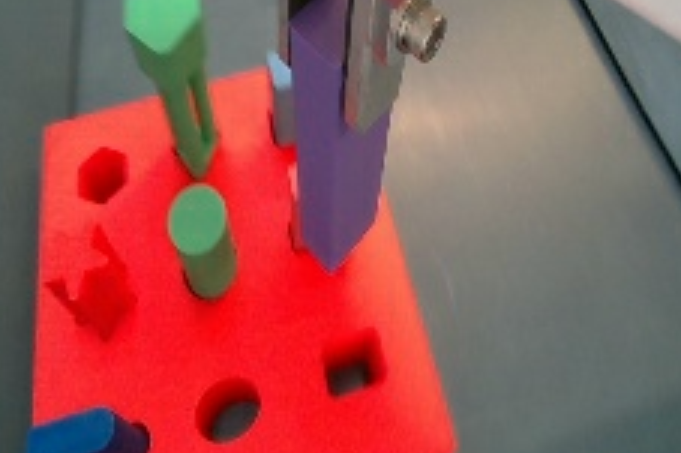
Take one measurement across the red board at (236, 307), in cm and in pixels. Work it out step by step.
True size ≈ 22.7 cm
Edge pixels: (37, 359), (403, 264)
Size in pixels = √((403 − 37)² + (359 − 264)²) = 378 px
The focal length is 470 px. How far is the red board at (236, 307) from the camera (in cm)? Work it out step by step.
Depth = focal length × true size ÷ size in pixels = 470 × 22.7 ÷ 378 = 28.2 cm
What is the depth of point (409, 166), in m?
0.392
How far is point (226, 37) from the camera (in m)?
0.450
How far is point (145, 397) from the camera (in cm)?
26.9
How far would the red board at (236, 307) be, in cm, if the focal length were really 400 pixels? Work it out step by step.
Depth = focal length × true size ÷ size in pixels = 400 × 22.7 ÷ 378 = 24.0 cm
